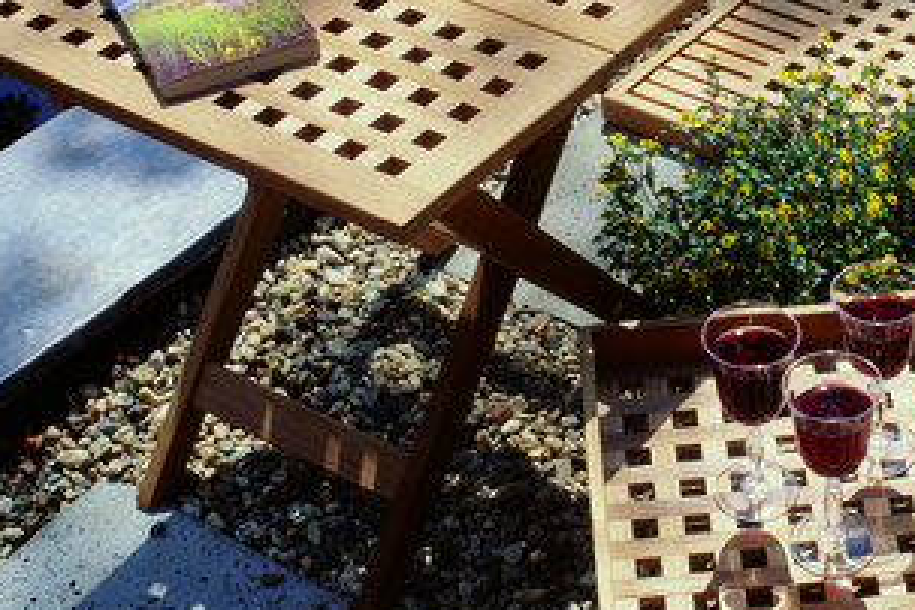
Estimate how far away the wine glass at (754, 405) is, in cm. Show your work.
Endpoints: (749, 305), (749, 526)
True span ≈ 27.2 cm
Apparent span = 526 - 305 = 221 px
Focal length ≈ 2030 px
Depth = focal length × true span / apparent span = 2030 × 27.2 / 221 = 249.8 cm
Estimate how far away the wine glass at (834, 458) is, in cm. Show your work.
Endpoints: (832, 351), (832, 581)
True span ≈ 27.2 cm
Apparent span = 581 - 351 = 230 px
Depth = focal length × true span / apparent span = 2030 × 27.2 / 230 = 240.1 cm
